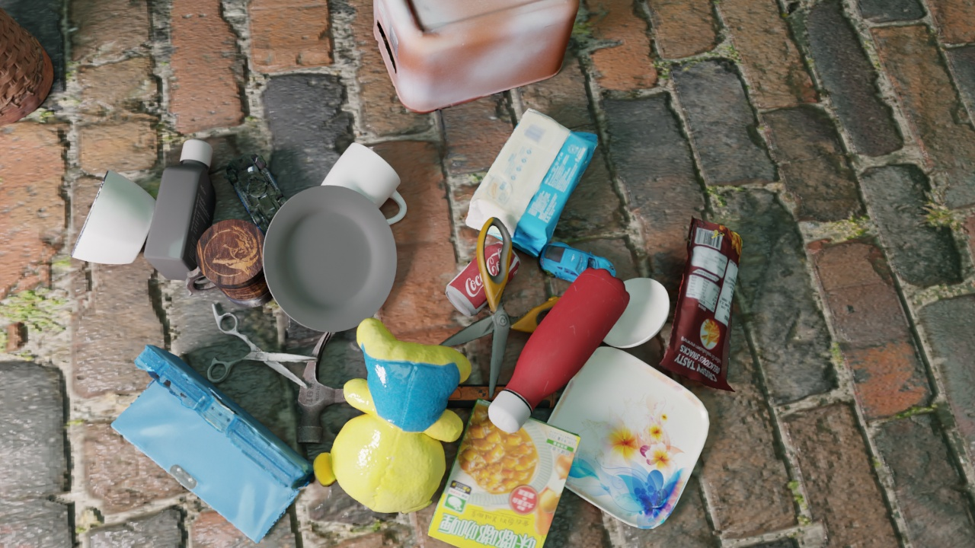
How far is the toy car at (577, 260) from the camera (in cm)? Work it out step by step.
Edges: (542, 250), (615, 276)
Physical span ≈ 10.4 cm
Span in the image = √((615 − 542)² + (276 − 250)²) = 77 px
Focal length ≈ 700 px
Distance = focal length × physical span ÷ span in the image = 700 × 10.4 ÷ 77 = 94.5 cm
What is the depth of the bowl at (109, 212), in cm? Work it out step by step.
Edges: (123, 175), (88, 262)
Physical span ≈ 11.4 cm
Span in the image = √((123 − 88)² + (262 − 175)²) = 94 px
Distance = focal length × physical span ÷ span in the image = 700 × 11.4 ÷ 94 = 84.9 cm
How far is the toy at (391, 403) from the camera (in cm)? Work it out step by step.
Edges: (425, 344), (372, 511)
Physical span ≈ 19.7 cm
Span in the image = √((425 − 372)² + (511 − 344)²) = 175 px
Distance = focal length × physical span ÷ span in the image = 700 × 19.7 ÷ 175 = 78.8 cm
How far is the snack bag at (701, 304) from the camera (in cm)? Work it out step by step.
Edges: (726, 227), (694, 380)
Physical span ≈ 20.3 cm
Span in the image = √((726 − 694)² + (380 − 227)²) = 156 px
Distance = focal length × physical span ÷ span in the image = 700 × 20.3 ÷ 156 = 91.1 cm
